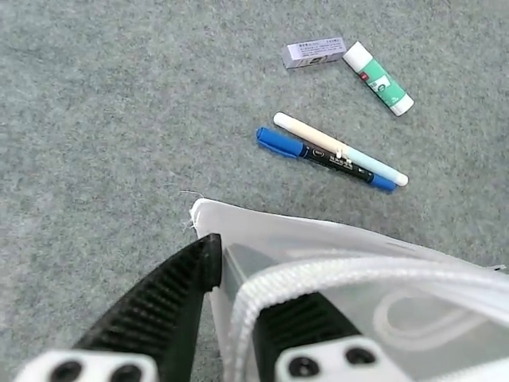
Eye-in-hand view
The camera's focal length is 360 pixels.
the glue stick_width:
0.018 metres
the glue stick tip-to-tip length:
0.074 metres
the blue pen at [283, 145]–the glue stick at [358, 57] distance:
0.105 metres
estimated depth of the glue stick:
0.311 metres
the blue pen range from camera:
0.286 metres
